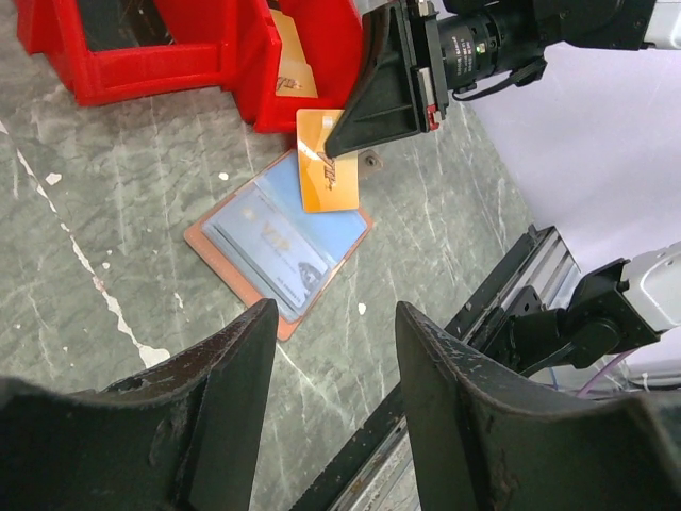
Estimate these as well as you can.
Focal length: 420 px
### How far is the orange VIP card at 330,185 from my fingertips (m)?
roughly 0.228 m

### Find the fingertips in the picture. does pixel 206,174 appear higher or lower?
higher

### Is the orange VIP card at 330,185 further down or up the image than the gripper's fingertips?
up

